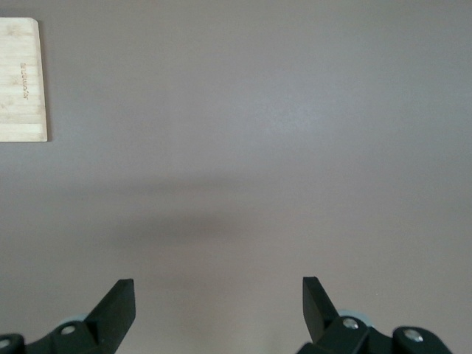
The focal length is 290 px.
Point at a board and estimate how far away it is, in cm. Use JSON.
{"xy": [22, 86], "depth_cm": 57.1}
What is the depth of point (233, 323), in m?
0.637
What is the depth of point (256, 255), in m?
0.618
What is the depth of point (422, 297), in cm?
62.1
